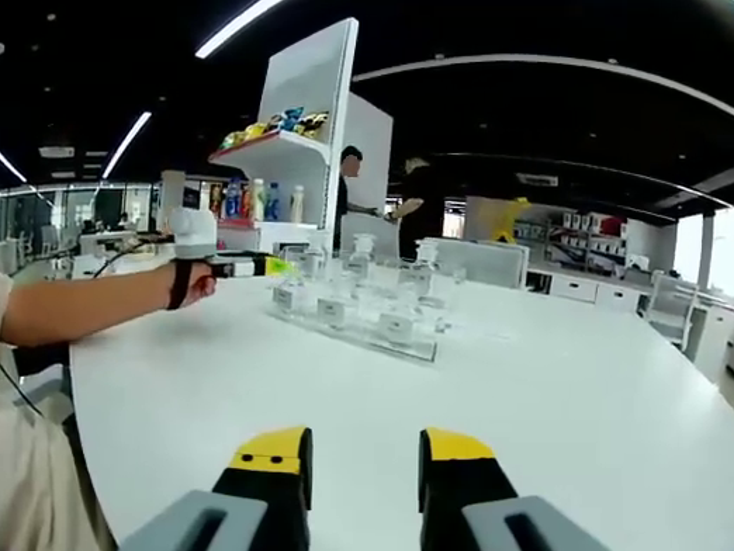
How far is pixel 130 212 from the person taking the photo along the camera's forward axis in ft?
16.494

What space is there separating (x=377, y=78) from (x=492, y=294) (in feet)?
10.675

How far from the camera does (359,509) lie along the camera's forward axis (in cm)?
14.5

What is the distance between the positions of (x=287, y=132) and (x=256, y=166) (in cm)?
49.6

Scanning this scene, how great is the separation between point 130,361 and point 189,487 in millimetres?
225

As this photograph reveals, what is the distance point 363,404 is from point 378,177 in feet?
12.212

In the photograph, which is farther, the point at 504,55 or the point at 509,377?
the point at 504,55

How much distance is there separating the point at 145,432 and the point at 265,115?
1854 mm

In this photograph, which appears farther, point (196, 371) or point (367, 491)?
point (196, 371)

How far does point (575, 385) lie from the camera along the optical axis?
0.307 meters

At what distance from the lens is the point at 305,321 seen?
0.477 metres

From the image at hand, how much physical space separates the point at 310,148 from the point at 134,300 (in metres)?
1.036

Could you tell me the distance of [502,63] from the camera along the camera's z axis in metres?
2.217

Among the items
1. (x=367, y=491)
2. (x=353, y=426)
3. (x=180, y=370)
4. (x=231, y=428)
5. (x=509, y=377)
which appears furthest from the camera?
(x=509, y=377)

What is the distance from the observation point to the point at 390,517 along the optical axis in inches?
5.47

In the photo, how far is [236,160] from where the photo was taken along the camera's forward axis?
138.7 cm

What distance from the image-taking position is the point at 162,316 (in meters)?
0.437

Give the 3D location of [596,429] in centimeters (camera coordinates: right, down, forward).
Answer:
(24.1, 15.8, 20.8)

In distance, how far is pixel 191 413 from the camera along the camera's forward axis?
0.214m

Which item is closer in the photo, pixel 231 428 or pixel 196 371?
pixel 231 428

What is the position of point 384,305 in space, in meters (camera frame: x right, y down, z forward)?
(0.026, 0.044, 0.431)

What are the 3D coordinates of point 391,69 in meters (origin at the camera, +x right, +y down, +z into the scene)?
(0.266, -2.276, 2.688)

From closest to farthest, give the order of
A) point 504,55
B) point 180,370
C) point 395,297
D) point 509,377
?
point 180,370
point 509,377
point 395,297
point 504,55
